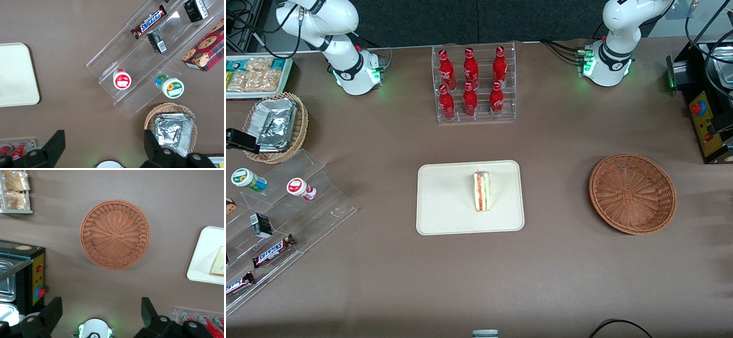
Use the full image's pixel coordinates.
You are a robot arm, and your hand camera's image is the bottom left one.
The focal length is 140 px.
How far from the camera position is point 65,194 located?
0.570m

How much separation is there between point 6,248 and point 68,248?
23.9cm

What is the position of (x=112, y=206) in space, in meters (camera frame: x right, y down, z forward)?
(-0.003, -0.199, 0.545)

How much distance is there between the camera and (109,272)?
67.3 centimetres

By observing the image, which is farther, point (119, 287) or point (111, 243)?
point (119, 287)

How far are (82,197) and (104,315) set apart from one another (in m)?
0.613

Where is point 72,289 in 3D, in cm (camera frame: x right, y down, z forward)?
(-21.4, 17.8, 70.7)

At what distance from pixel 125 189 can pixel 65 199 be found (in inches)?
10.14

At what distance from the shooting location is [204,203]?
56.8 cm

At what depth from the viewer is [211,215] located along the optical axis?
582 mm

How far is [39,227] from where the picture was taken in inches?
24.12

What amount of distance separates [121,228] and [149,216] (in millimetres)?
130

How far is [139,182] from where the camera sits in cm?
55.0

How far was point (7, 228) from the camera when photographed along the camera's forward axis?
618mm

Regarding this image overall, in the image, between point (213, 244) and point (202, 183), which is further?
point (213, 244)

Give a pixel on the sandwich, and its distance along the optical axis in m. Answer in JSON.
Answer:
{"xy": [217, 266], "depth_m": 0.627}

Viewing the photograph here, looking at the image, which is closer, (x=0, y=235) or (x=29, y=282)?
(x=29, y=282)

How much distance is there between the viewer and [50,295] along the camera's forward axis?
0.720 meters
